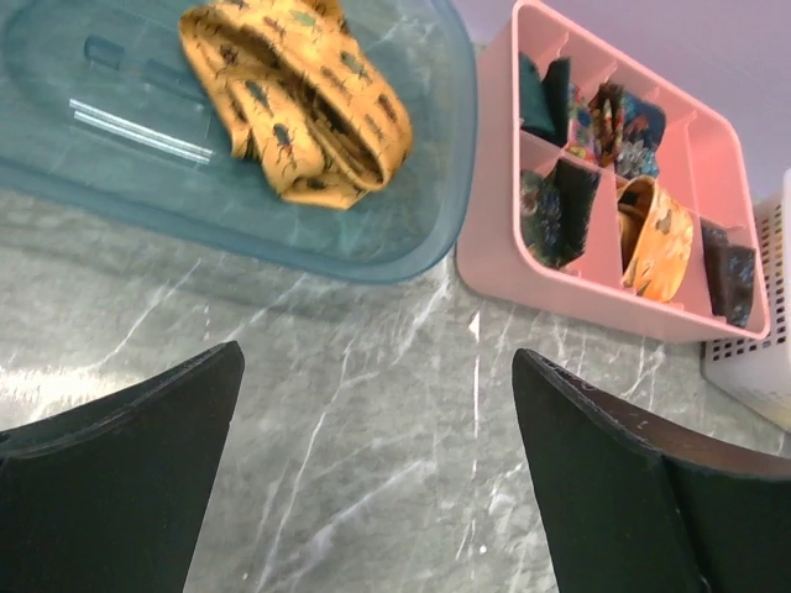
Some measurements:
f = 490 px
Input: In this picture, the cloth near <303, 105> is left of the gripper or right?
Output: Left.
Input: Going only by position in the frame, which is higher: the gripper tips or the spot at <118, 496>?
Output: The gripper tips.
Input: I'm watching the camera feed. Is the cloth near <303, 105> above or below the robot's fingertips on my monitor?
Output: Above.
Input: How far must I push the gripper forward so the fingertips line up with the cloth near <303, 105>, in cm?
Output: 20.9 cm.
